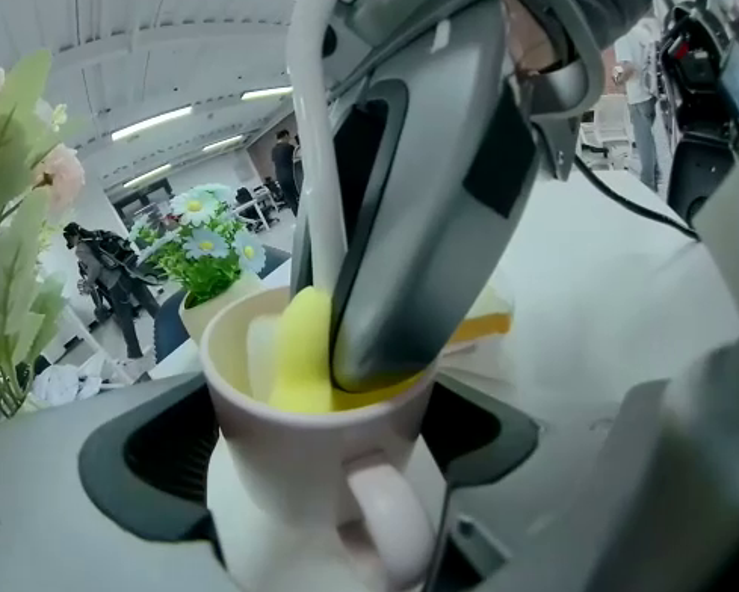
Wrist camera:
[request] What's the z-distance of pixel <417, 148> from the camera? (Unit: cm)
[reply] It's about 5.1 cm away.
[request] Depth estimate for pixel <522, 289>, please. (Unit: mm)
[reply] Estimated at 193 mm.
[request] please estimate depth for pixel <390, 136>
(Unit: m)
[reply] I'd estimate 0.057 m.
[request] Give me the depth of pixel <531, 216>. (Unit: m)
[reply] 0.281 m or so.
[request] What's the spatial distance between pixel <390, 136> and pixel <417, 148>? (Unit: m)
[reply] They're about 0.012 m apart.
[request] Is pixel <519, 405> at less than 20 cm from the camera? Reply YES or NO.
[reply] YES.
